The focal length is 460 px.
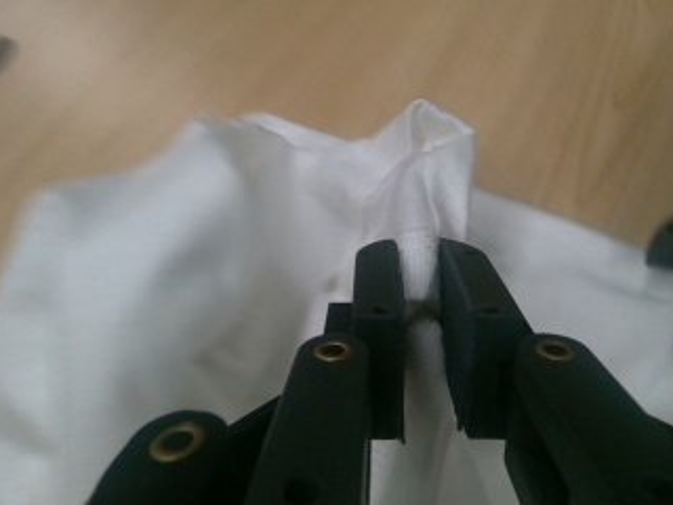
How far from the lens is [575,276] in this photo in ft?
0.504

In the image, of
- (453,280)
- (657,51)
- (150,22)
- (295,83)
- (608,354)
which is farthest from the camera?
(150,22)

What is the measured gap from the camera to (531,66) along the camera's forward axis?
20.8cm

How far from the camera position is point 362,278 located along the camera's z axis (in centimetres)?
9.1

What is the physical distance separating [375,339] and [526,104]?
165 mm

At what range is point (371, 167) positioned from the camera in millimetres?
189

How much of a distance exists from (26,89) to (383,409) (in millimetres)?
340

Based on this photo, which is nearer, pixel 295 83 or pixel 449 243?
pixel 449 243

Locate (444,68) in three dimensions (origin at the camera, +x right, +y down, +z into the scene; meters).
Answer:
(0.054, -0.091, 0.221)

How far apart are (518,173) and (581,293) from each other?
56 mm

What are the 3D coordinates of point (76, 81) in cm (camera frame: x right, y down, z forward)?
(-16.4, -10.9, 30.0)

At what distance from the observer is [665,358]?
131mm

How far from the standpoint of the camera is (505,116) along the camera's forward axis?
0.197 metres

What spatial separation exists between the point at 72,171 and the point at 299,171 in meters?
0.142

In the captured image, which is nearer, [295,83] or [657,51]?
[657,51]

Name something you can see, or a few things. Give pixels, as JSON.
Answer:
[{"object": "cloth", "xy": [186, 261]}]

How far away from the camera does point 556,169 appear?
6.96 inches

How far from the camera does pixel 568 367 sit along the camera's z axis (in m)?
0.064
